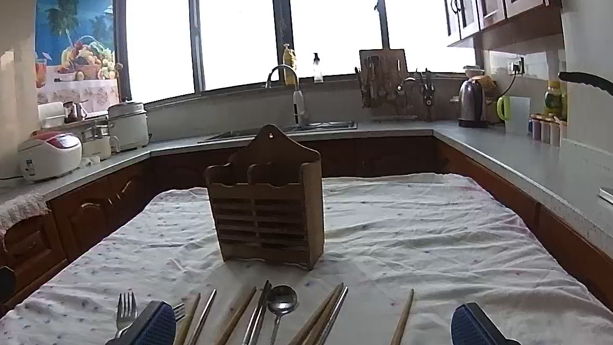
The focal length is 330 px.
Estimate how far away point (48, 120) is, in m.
1.35
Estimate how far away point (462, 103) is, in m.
1.39
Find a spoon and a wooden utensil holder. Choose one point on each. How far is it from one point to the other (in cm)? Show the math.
Spoon: pixel (281, 300), depth ≈ 34.8 cm
Wooden utensil holder: pixel (266, 209), depth ≈ 41.9 cm
Offset in the image plane ≈ 10.1 cm
Depth offset = 41.9 − 34.8 = 7.1 cm
Distance = √(offset in the image plane² + depth offset²) = √(10.1² + 7.1²) = 12.3 cm
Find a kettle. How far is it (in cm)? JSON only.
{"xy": [471, 103], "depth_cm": 134.1}
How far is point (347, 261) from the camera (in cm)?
43.8
